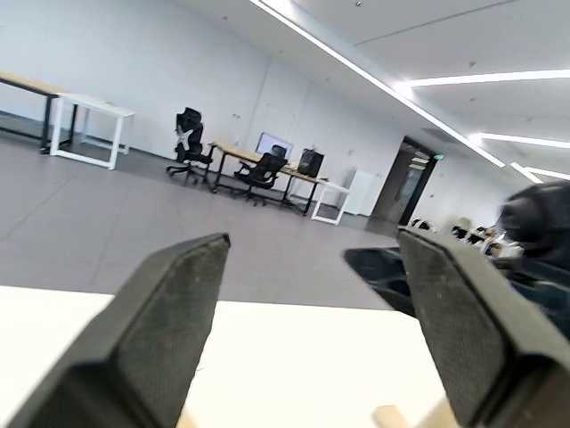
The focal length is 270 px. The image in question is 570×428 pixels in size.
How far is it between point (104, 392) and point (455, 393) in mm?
73

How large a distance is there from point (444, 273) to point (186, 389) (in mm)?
73

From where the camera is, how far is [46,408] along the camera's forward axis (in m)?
0.035

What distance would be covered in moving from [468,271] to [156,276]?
72mm

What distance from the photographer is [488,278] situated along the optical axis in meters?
0.061

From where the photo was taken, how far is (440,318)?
2.72 inches

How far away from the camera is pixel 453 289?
6.4cm

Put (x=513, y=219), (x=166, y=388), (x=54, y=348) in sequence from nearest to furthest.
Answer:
(x=166, y=388), (x=513, y=219), (x=54, y=348)

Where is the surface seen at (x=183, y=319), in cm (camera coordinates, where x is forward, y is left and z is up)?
(6.9, 3.0, -2.3)

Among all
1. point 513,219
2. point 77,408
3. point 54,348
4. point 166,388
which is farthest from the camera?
point 54,348

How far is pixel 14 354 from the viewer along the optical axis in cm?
27.3

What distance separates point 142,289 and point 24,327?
1.255 ft

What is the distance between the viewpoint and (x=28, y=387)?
0.254 metres

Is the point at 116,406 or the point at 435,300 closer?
the point at 116,406

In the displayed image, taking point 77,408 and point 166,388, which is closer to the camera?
point 77,408

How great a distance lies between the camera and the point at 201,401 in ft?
1.011

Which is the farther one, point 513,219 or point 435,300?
point 513,219

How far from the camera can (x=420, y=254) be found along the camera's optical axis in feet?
0.262

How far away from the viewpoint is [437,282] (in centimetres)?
7.0

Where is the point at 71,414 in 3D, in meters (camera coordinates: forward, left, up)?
(0.038, 0.033, -0.027)

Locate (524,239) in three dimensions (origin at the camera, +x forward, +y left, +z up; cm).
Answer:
(20.8, -17.1, -0.9)

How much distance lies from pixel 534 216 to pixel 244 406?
34.9 centimetres

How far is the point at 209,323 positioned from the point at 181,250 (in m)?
0.029
